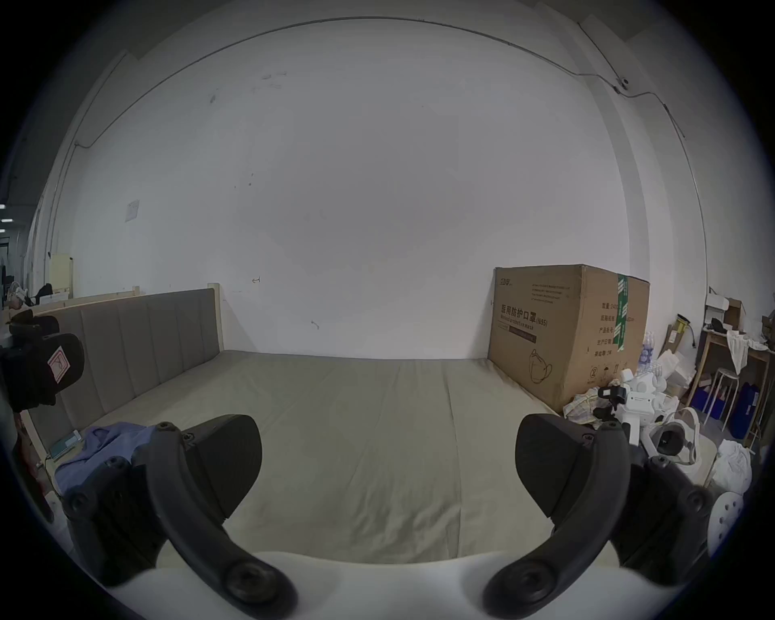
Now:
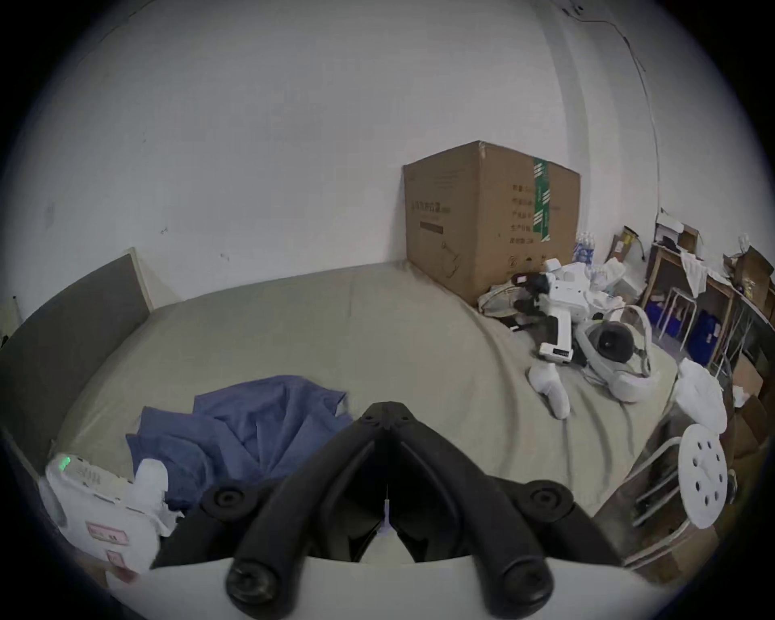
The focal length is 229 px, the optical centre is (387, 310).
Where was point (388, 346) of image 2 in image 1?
[495, 449]
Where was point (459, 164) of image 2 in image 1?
[560, 281]
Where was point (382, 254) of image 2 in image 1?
[465, 351]
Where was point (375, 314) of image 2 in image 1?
[476, 416]
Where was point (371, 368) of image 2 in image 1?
[486, 470]
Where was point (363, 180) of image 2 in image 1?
[460, 278]
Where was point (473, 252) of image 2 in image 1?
[566, 365]
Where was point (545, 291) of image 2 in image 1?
[623, 401]
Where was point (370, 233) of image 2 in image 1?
[459, 330]
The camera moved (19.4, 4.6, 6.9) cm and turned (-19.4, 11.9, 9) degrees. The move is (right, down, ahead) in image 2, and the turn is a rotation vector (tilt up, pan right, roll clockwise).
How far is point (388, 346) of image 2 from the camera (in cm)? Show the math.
Same point in image 1: (495, 449)
Lens distortion: too large to triangulate
Depth ≈ 52.4 cm
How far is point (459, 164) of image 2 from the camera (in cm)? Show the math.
Same point in image 1: (560, 281)
Lens distortion: too large to triangulate
Depth ≈ 58.5 cm
